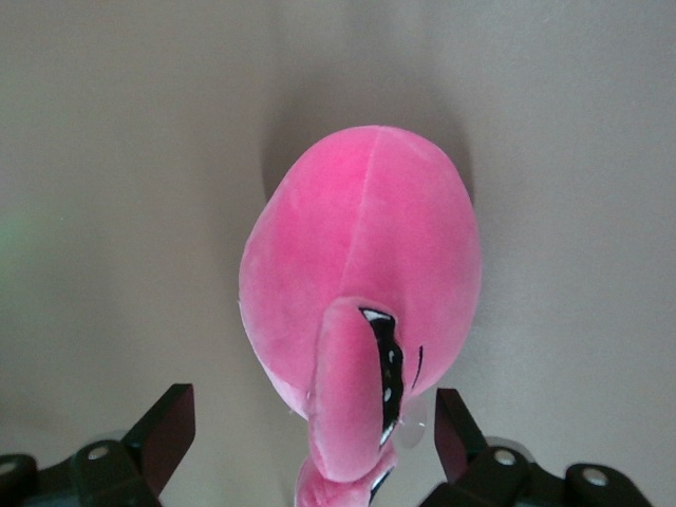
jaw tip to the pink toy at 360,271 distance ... 6.0 cm
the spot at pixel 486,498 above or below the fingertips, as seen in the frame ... below
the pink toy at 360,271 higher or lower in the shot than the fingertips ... higher
